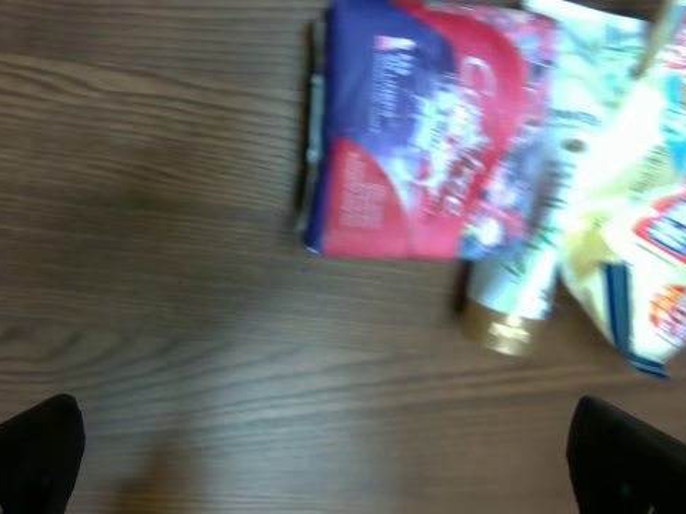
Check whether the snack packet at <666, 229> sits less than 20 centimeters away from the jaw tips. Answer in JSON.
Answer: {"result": false}
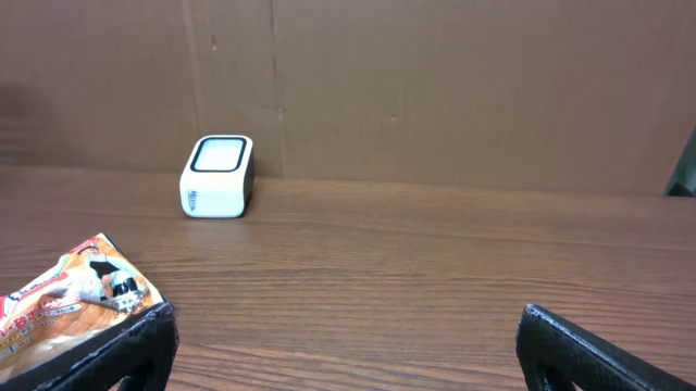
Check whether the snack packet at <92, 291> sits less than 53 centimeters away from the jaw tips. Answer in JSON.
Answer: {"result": true}
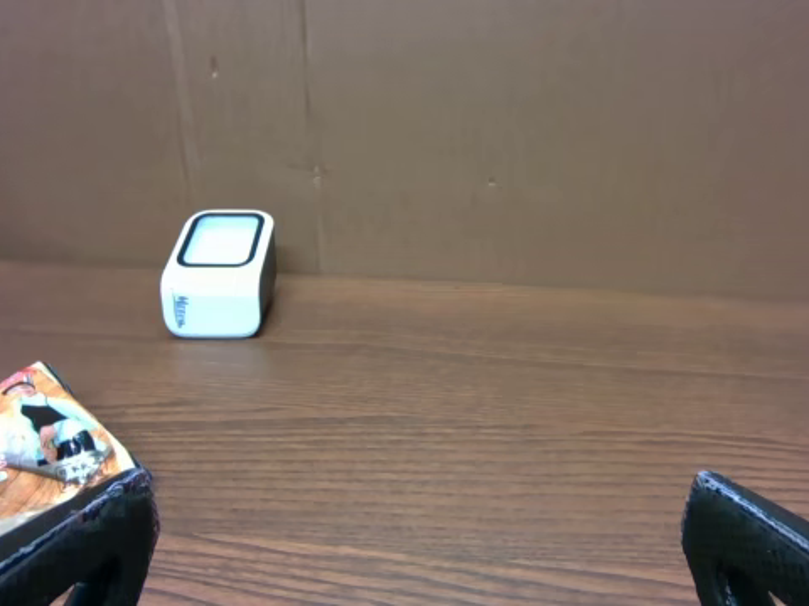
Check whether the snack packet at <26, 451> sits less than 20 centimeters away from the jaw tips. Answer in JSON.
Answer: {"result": false}
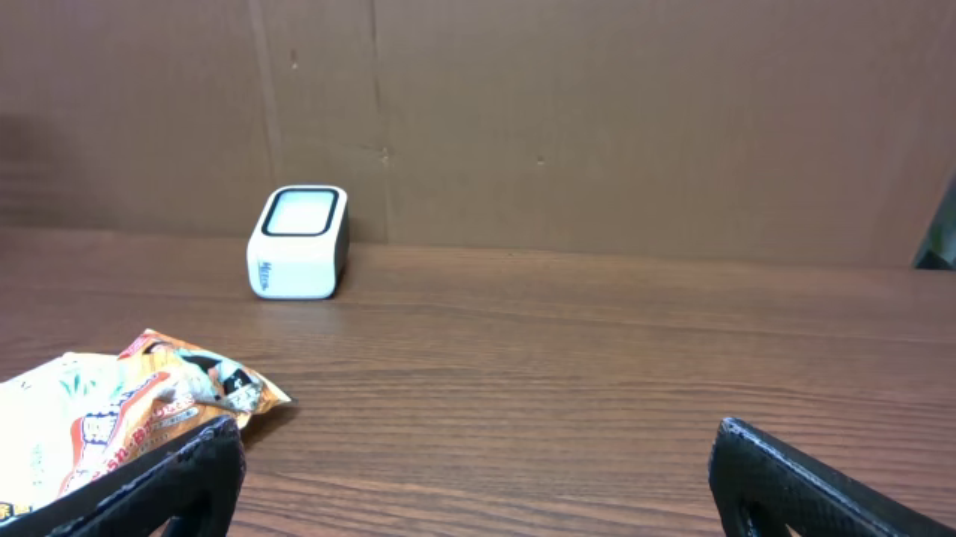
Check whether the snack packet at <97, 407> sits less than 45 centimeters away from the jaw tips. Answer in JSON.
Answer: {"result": true}
